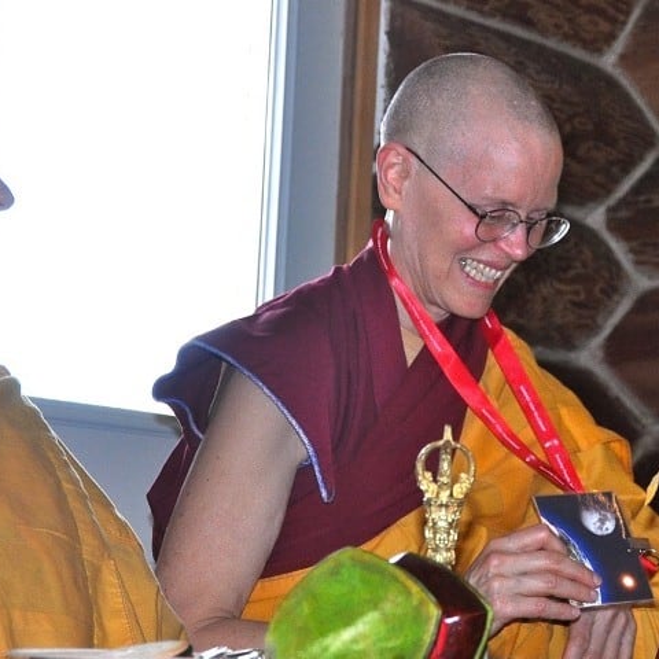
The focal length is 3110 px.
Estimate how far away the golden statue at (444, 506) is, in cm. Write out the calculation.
Edges: (452, 428), (424, 553)
Physical span ~ 8.7 cm
Span in pixels = sqrt((452 - 424)**2 + (553 - 428)**2) = 128 px
Depth = focal length * physical span / span in pixels = 3110 * 8.7 / 128 = 211.4 cm
